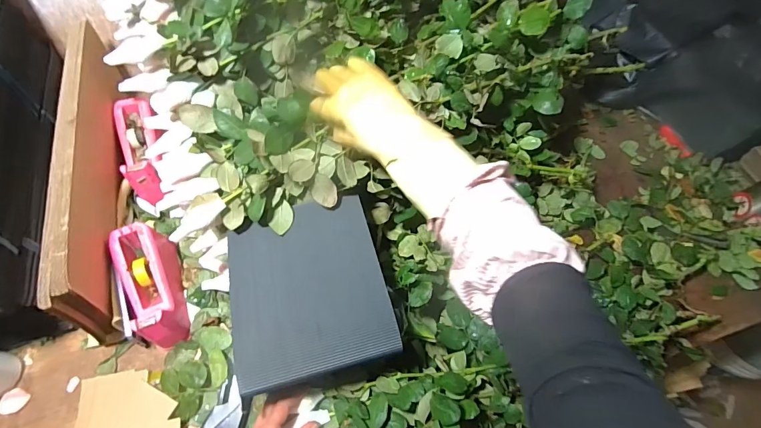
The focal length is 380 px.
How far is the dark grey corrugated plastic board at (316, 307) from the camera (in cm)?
53.4
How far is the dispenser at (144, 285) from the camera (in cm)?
64.4
